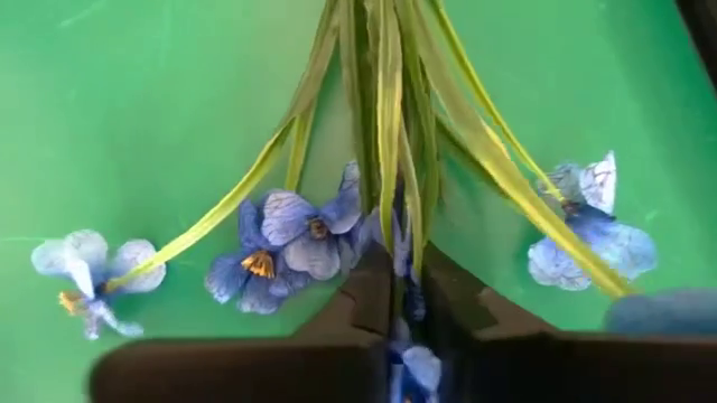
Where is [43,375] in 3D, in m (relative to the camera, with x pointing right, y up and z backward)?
(-0.092, -0.052, -0.106)

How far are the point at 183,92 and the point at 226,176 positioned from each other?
0.097 feet

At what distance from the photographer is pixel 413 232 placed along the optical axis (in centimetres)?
9.6

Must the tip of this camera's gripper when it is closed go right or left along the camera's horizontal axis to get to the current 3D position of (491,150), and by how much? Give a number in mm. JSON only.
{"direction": "right", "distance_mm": 29}

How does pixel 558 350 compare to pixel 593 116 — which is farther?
pixel 593 116

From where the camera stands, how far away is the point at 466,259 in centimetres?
11.2

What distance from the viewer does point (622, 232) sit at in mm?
103

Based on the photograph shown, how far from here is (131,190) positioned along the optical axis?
0.109m

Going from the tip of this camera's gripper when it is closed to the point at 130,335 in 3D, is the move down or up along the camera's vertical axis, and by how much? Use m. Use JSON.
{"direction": "down", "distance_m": 0.022}

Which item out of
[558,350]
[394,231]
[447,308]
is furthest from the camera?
[394,231]

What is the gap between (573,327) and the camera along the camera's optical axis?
11.0 cm

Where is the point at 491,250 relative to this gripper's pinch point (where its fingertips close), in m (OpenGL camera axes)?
(0.031, 0.003, -0.003)

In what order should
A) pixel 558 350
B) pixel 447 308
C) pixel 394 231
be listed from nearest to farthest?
pixel 558 350 < pixel 447 308 < pixel 394 231

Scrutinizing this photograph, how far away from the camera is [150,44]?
4.40 inches

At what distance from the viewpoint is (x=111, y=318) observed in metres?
0.104

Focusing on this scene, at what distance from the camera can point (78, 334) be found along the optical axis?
0.107 m

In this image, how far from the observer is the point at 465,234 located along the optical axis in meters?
0.112

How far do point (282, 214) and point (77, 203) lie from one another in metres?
0.064

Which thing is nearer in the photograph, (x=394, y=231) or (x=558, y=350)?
(x=558, y=350)

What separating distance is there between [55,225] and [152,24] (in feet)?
0.225

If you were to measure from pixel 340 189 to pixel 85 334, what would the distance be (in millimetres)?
87

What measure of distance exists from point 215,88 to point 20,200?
0.225ft

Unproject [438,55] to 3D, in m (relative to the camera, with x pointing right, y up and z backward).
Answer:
(0.025, 0.044, -0.110)

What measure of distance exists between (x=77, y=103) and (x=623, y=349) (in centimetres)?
14.3

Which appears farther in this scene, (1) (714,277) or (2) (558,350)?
(1) (714,277)

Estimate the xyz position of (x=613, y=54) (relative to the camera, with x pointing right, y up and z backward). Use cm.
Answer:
(7.8, 4.4, -10.9)

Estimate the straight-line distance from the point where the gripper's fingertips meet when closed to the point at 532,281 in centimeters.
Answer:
4.4
